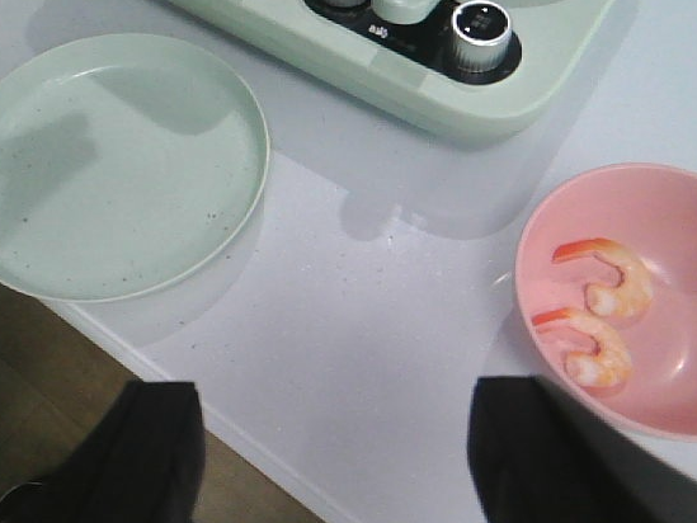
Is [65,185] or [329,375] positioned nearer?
[329,375]

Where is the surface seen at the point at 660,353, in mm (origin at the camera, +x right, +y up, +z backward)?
(161, -47, -333)

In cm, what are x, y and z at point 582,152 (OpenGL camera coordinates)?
(14.5, 6.8, -39.7)

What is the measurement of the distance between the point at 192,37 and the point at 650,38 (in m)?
0.313

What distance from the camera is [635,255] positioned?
0.349m

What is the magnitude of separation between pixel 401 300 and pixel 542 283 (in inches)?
2.98

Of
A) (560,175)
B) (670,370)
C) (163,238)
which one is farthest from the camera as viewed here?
(560,175)

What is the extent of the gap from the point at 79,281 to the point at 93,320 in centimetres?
2.4

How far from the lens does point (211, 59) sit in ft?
1.288

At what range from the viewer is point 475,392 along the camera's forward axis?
11.0 centimetres

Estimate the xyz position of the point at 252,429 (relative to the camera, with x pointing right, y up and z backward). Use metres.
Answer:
(-0.050, -0.087, -0.323)

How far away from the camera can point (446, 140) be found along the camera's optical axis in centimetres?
39.9

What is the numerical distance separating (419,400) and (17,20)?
380 millimetres

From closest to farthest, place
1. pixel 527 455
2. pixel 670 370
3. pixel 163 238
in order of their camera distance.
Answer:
pixel 527 455
pixel 670 370
pixel 163 238

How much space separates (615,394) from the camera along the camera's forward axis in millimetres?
320

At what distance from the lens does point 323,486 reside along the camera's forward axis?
1.027 feet

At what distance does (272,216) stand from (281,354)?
0.085m

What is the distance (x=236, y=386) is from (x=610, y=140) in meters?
0.274

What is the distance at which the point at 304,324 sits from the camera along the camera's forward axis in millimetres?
346

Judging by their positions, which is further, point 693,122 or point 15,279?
point 693,122

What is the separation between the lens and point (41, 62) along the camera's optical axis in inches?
15.38

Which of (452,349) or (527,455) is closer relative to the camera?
(527,455)

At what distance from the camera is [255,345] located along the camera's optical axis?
13.40 inches
